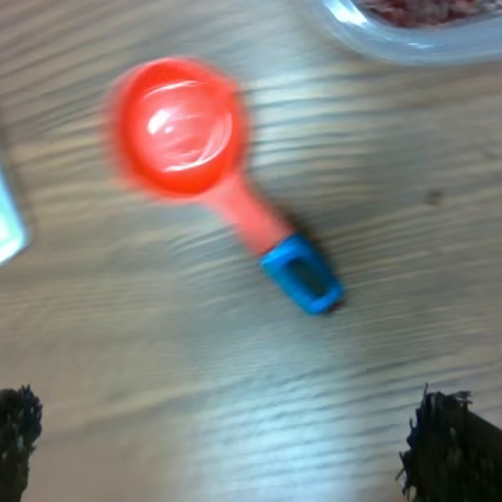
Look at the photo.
The scoop: still ahead of the fingertips after they advance 0.08 m in the direction they face? Format: JSON
Answer: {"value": true}
Point the gripper at the scoop: going by the camera picture, up or down? Format: JSON
Answer: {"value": "up"}
